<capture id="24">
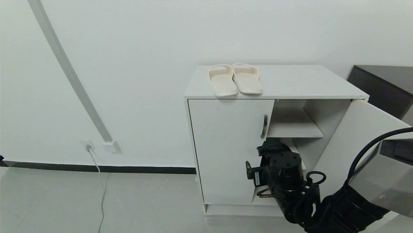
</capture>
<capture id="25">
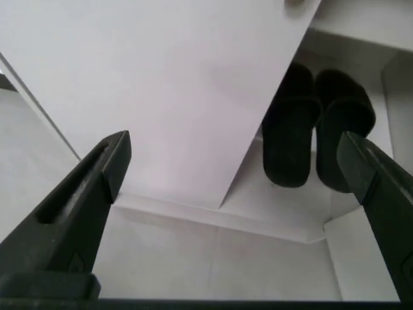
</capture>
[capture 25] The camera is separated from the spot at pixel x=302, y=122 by 373 millimetres.
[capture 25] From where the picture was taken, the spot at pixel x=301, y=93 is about 373 millimetres away.
